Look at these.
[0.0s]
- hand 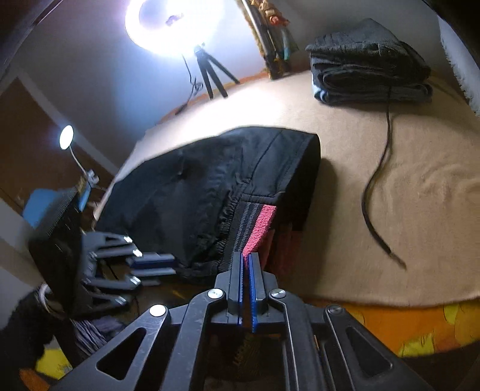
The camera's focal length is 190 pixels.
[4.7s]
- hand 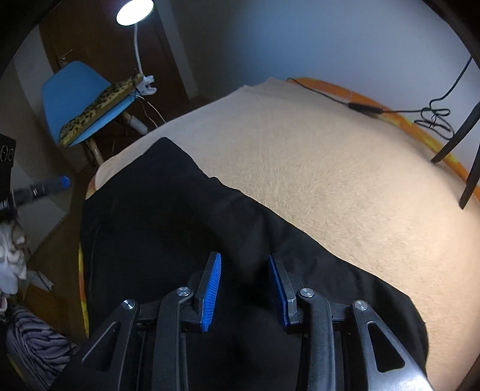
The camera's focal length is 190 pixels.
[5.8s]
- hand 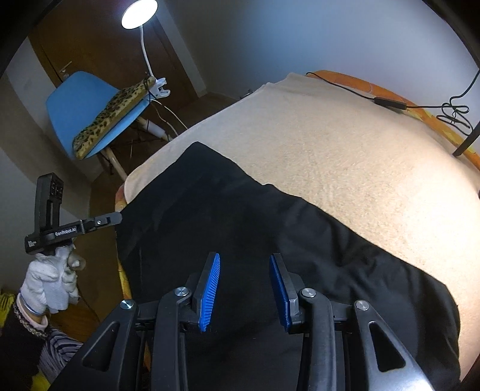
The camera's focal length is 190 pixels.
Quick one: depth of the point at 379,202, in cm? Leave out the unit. 15.5
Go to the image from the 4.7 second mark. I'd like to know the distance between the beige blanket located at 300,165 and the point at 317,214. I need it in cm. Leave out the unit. 6.6
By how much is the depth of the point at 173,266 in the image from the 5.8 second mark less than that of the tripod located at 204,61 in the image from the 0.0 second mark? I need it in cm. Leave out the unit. 22.7
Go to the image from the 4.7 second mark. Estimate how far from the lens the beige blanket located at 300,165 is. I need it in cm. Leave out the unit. 19.7
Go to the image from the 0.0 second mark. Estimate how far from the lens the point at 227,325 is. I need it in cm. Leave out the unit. 6.5
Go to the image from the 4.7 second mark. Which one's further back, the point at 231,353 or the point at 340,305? point at 231,353
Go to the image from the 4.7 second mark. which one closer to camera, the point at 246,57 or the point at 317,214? point at 317,214
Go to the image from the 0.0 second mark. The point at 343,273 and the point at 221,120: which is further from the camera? point at 221,120
